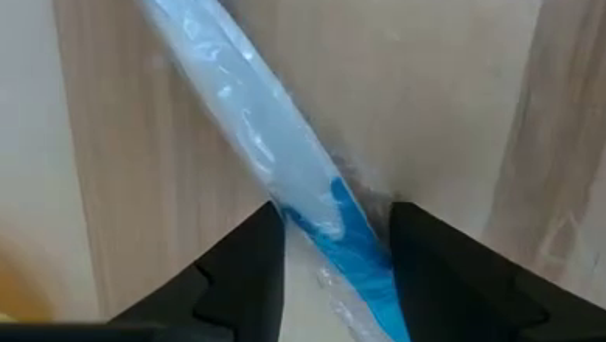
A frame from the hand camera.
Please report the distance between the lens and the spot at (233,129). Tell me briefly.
Roughly 89 millimetres from the viewpoint.

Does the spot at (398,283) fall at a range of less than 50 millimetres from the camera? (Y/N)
N

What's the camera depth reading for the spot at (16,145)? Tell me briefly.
About 97 millimetres.

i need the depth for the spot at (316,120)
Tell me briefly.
Roughly 91 millimetres from the viewpoint.

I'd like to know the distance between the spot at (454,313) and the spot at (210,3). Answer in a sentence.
That's roughly 60 millimetres.

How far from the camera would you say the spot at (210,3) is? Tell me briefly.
About 79 millimetres.

